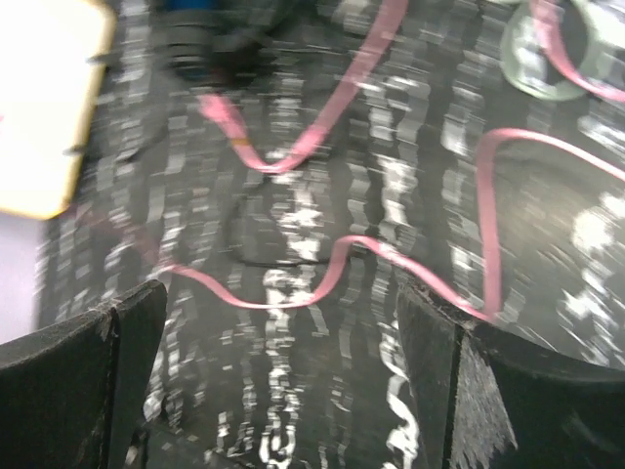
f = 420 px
What depth does the camera see point (384, 235) at? (in inches) A rough figure will do. Digits only.
15
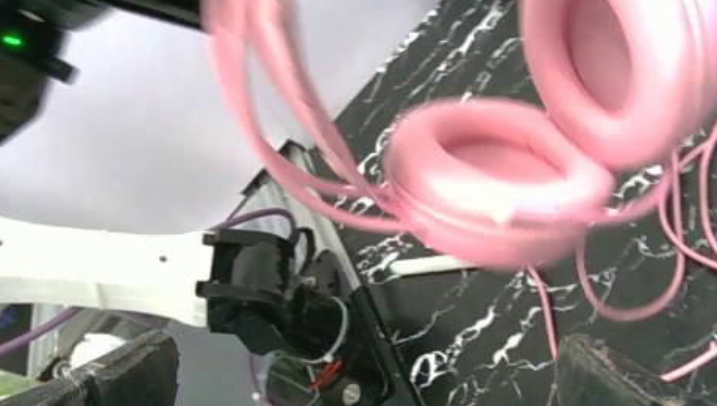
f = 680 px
What depth does the camera see point (44, 378) at? (in inches) A rough figure will do. Digits only.
40
